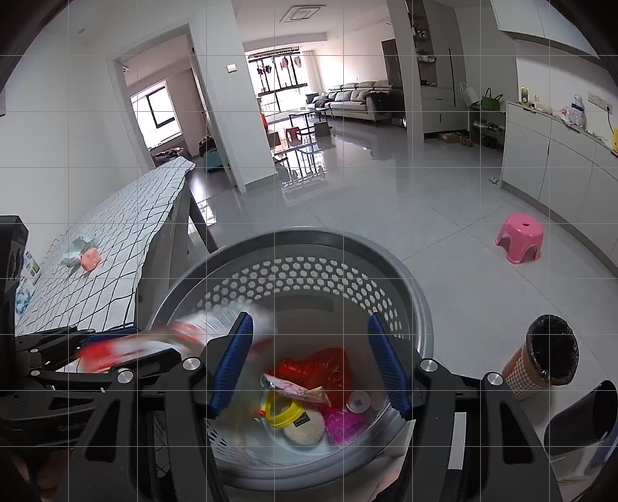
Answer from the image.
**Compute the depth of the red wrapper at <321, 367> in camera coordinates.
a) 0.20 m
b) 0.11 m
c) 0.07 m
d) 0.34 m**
d)

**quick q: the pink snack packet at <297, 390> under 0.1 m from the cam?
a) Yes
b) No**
b)

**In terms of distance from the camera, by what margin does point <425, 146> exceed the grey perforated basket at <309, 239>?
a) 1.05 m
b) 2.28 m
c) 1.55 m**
b)

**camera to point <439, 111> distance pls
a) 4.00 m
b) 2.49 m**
b)

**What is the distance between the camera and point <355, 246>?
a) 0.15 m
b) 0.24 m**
b)

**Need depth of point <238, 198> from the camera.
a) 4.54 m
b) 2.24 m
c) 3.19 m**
b)

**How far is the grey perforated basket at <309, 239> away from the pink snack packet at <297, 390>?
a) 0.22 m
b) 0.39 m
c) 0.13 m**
a)

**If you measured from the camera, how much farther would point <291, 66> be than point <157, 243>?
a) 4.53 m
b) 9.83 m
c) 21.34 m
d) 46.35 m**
a)

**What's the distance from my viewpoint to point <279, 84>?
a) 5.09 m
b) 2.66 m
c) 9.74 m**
a)

